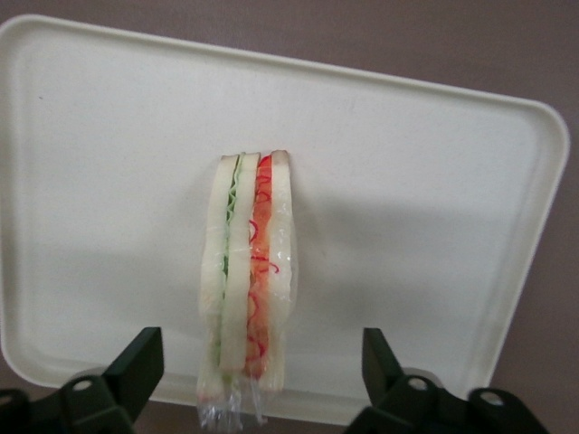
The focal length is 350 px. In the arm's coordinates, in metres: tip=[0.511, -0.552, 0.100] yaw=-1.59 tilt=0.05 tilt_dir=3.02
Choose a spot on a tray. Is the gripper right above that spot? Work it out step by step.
Tray: at (424, 200)
Where the gripper would land: (267, 319)
Gap right in the picture ≈ 0.107 m
Gap up in the picture ≈ 0.045 m
Picture right, in the arm's axes = (cos(yaw), sin(yaw)) = (cos(-1.59), sin(-1.59)) = (-0.019, -1.000)
Picture up, in the arm's axes = (-sin(yaw), cos(yaw)) = (1.000, -0.019)
Move = gap right × picture right + gap up × picture up = 0.107 × (-0.019, -1.000) + 0.045 × (1.000, -0.019) = (0.043, -0.108) m
Goal = tip + move = (0.511, -0.552) + (0.043, -0.108) = (0.554, -0.660) m
Length of the move = √(0.043² + (-0.108)²) = 0.116 m
Lined up (within 0.02 m)? 0.116 ≥ 0.02, so no
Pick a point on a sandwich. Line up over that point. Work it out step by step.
Sandwich: at (247, 281)
Where the gripper would land: (267, 319)
Gap right in the picture ≈ -0.010 m
Gap up in the picture ≈ 0.018 m
Picture right, in the arm's axes = (cos(yaw), sin(yaw)) = (cos(-1.59), sin(-1.59)) = (-0.019, -1.000)
Picture up, in the arm's axes = (-sin(yaw), cos(yaw)) = (1.000, -0.019)
Move = gap right × picture right + gap up × picture up = -0.010 × (-0.019, -1.000) + 0.018 × (1.000, -0.019) = (0.018, 0.010) m
Goal = tip + move = (0.511, -0.552) + (0.018, 0.010) = (0.529, -0.542) m
Length of the move = √(0.018² + 0.010²) = 0.021 m
Lined up already (within 0.02 m)? 0.021 ≥ 0.02, so no
